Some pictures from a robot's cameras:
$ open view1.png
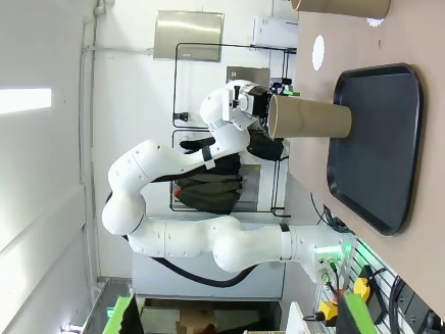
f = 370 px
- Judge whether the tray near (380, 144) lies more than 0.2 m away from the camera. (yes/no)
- Yes
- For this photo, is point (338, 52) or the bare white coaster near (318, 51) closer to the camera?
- Point (338, 52)
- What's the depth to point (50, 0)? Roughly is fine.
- 3.0 m
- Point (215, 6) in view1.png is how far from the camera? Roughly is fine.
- 4.2 m
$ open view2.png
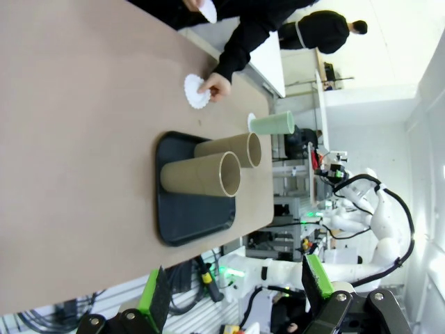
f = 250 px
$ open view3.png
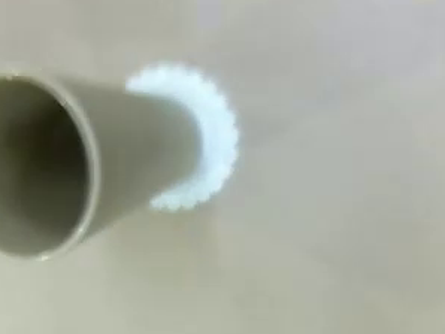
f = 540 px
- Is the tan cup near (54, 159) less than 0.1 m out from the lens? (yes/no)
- No
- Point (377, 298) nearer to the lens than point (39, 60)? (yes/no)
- Yes
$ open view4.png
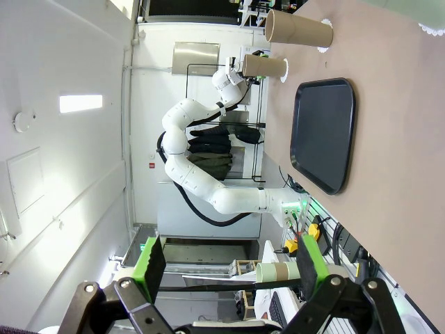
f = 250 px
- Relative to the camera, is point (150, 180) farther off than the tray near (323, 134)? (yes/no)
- Yes
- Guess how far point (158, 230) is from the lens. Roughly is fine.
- 4.5 m
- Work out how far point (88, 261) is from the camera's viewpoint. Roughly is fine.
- 2.8 m
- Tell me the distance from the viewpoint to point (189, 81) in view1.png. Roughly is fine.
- 4.3 m
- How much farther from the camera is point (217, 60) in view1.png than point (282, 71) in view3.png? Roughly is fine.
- 3.9 m
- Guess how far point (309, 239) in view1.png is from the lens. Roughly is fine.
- 1.0 m
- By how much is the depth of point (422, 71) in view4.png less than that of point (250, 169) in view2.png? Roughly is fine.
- 0.7 m
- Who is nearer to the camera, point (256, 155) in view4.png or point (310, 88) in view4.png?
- Point (310, 88) in view4.png
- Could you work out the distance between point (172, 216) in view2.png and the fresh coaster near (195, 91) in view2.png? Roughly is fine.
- 0.3 m
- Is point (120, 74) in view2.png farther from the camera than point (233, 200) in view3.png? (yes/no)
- Yes
